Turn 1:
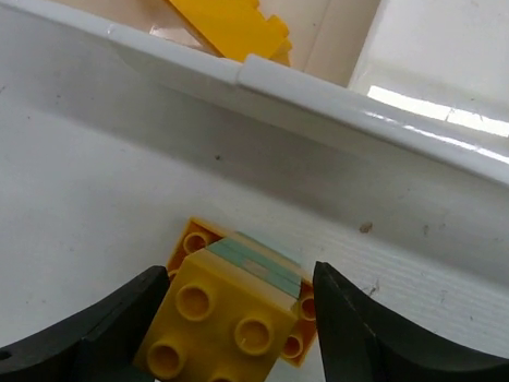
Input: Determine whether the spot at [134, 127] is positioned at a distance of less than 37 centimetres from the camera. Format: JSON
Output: {"result": true}
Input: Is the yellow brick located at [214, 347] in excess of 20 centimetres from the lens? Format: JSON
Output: {"result": false}
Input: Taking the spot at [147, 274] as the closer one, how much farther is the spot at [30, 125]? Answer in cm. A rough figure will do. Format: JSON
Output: {"result_cm": 7}
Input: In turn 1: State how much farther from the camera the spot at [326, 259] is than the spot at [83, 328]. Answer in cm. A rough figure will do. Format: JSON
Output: {"result_cm": 9}
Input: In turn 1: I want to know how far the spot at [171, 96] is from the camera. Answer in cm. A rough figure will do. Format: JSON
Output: {"result_cm": 19}
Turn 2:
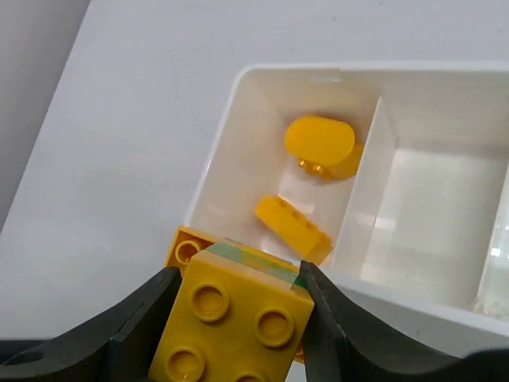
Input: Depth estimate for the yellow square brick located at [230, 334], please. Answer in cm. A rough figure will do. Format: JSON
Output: {"result_cm": 10}
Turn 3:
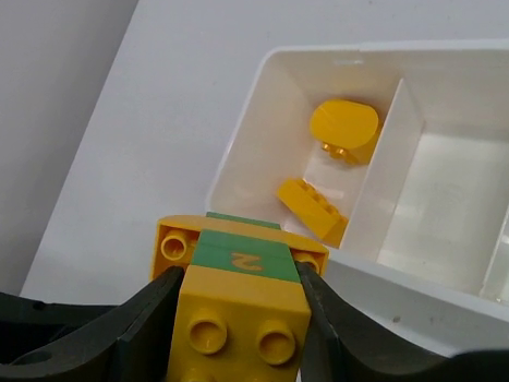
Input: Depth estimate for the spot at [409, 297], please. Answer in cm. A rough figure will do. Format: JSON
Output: {"result_cm": 30}
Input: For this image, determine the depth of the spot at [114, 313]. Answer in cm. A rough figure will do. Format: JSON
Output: {"result_cm": 10}
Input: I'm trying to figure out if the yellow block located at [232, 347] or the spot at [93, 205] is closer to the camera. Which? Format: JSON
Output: {"result": "yellow block located at [232, 347]"}
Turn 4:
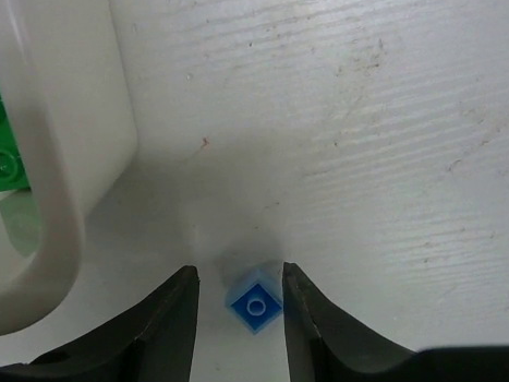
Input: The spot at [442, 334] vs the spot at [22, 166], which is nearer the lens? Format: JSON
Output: {"result": "spot at [22, 166]"}
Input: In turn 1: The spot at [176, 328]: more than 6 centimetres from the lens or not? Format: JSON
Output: {"result": true}
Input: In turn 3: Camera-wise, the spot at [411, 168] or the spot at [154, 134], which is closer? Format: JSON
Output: {"result": "spot at [411, 168]"}
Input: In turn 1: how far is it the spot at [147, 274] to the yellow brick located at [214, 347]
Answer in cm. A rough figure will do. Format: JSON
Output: {"result_cm": 4}
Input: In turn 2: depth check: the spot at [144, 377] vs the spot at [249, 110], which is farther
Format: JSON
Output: {"result": "spot at [249, 110]"}
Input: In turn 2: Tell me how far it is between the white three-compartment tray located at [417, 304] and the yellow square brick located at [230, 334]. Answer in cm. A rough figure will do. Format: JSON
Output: {"result_cm": 15}
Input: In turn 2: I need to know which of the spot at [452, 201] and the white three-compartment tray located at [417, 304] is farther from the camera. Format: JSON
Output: {"result": "spot at [452, 201]"}
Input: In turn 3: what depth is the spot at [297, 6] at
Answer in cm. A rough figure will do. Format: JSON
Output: {"result_cm": 48}
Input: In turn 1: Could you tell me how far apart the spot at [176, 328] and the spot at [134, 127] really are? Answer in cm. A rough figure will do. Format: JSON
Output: {"result_cm": 12}
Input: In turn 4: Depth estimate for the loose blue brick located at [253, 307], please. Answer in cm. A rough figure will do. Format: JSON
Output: {"result_cm": 15}
